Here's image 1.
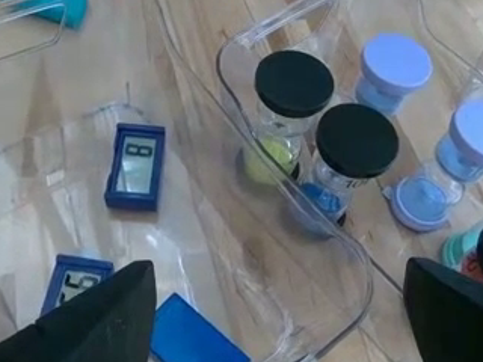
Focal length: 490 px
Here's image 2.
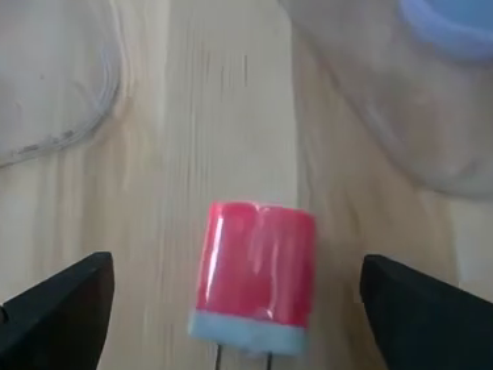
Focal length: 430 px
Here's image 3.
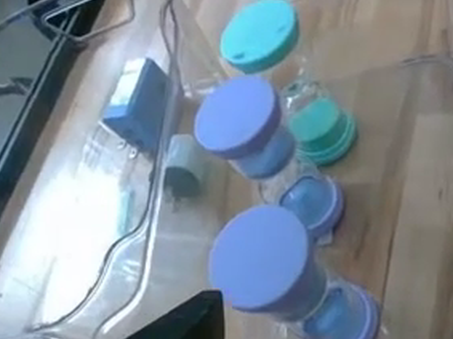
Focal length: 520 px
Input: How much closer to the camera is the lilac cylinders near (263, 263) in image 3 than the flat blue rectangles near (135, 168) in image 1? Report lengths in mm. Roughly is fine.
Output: 139
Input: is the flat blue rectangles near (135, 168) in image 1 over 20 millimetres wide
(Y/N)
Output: Y
